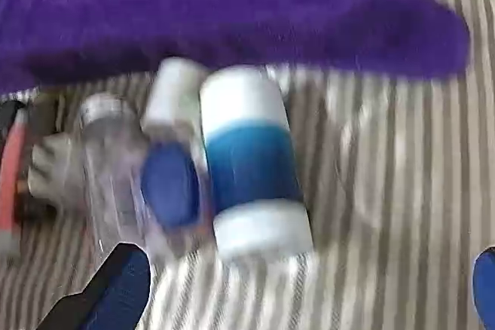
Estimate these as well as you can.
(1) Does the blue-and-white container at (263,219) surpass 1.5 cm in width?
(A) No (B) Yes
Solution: (B) Yes
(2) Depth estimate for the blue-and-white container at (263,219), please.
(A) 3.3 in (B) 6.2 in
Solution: (B) 6.2 in
